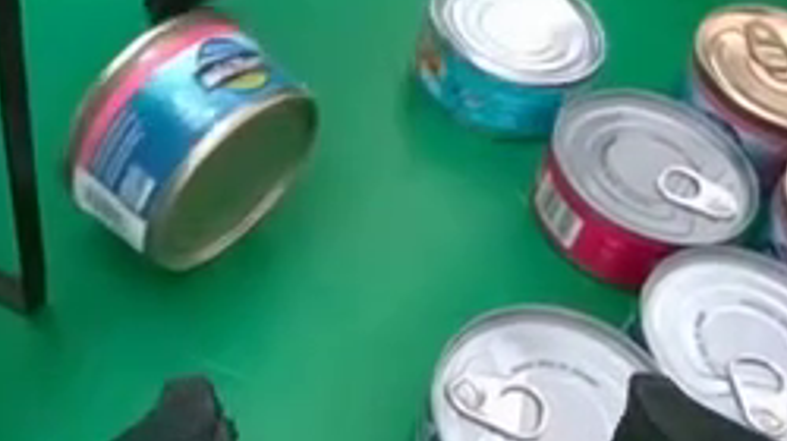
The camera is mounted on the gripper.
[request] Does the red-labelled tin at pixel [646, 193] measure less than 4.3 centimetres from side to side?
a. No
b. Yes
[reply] a. No
